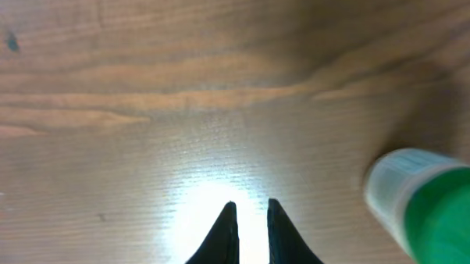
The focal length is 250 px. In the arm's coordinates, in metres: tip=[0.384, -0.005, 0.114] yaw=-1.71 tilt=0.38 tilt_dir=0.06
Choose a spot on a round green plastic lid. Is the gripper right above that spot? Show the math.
Round green plastic lid: at (451, 215)
Spot straight below the gripper: (259, 162)
Offset right in the picture: about 0.102 m
Offset up in the picture: about -0.011 m
Picture right, in the arm's axes = (cos(yaw), sin(yaw)) = (cos(-1.71), sin(-1.71)) = (-0.139, -0.990)
Picture up, in the arm's axes = (-sin(yaw), cos(yaw)) = (0.990, -0.139)
Move = offset right * picture right + offset up * picture up = 0.102 * (-0.139, -0.990) + (-0.011) * (0.990, -0.139) = (-0.025, -0.099) m
Goal = tip + move = (0.384, -0.005) + (-0.025, -0.099) = (0.359, -0.104) m
Length of the move = sqrt((-0.025)^2 + (-0.099)^2) = 0.102 m
Lined up (within 0.02 m)? 0.102 >= 0.02, so no
